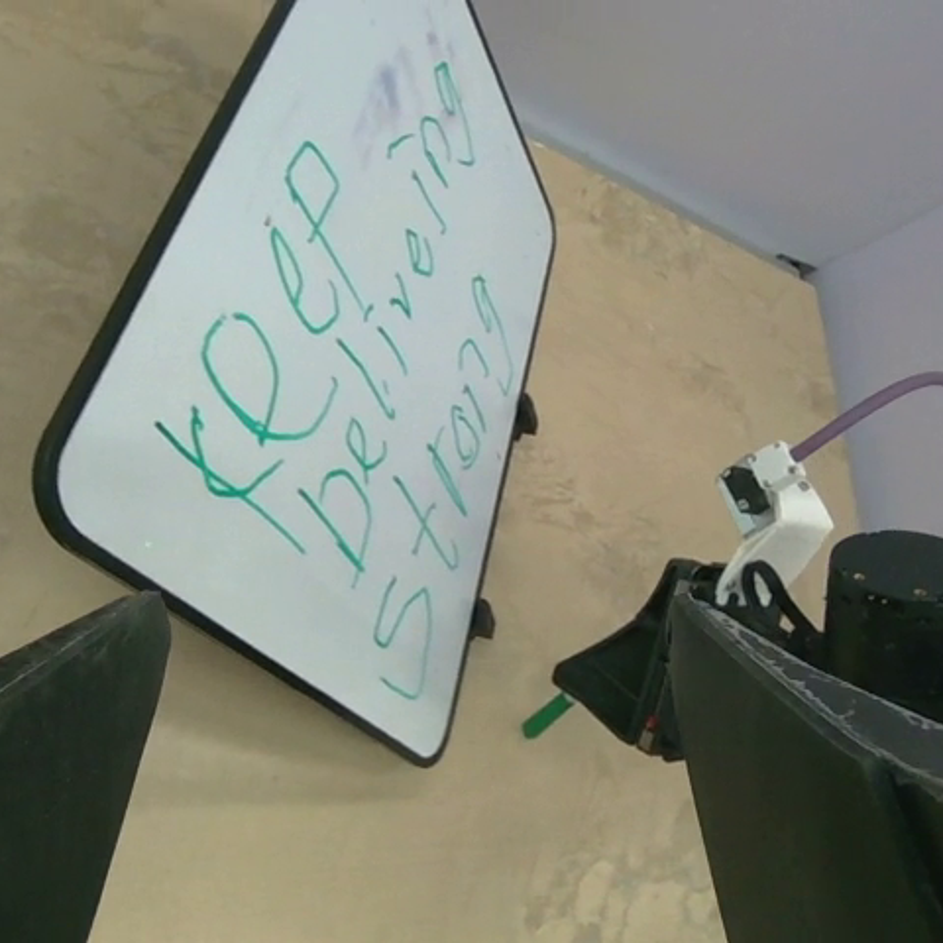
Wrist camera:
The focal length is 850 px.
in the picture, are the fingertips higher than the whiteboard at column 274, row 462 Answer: No.
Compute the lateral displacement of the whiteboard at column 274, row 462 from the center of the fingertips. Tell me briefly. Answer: Estimate: 0.065 metres left.
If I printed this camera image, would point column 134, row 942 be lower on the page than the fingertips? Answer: Yes.
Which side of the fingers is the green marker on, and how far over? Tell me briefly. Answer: Estimate: 0.061 metres right.
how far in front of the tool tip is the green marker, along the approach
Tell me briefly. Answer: About 0.165 metres along the axis.
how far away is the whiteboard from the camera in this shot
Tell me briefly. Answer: Roughly 0.337 metres from the viewpoint.
